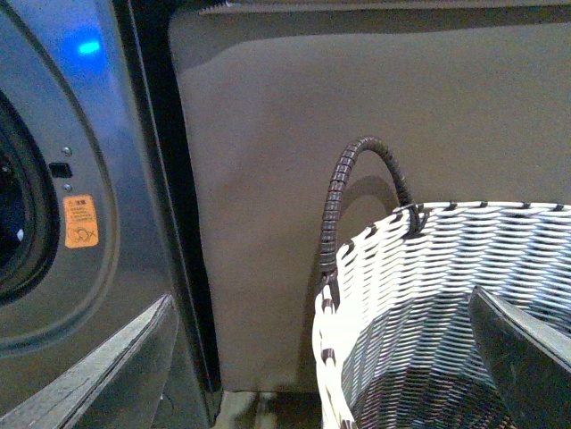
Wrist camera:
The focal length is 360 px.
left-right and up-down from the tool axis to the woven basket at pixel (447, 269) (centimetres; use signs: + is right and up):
(14.2, -13.7)
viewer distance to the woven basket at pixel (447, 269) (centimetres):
33.0
